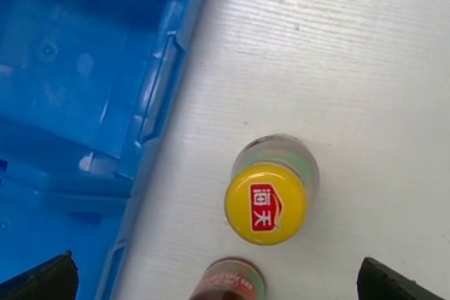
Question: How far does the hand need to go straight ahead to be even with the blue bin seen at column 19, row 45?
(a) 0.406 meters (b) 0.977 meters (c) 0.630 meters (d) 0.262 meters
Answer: d

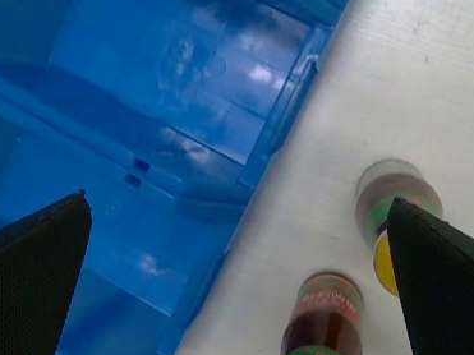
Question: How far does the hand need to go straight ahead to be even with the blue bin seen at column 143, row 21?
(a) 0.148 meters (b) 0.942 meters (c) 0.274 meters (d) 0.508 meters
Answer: c

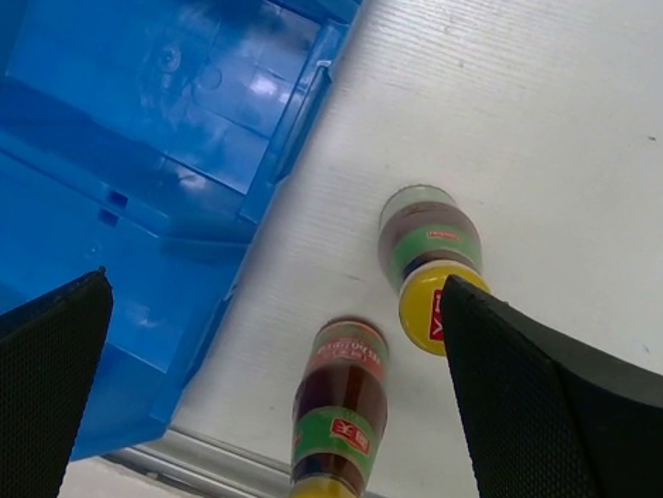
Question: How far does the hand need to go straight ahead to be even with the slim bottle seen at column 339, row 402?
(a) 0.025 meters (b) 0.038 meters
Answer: a

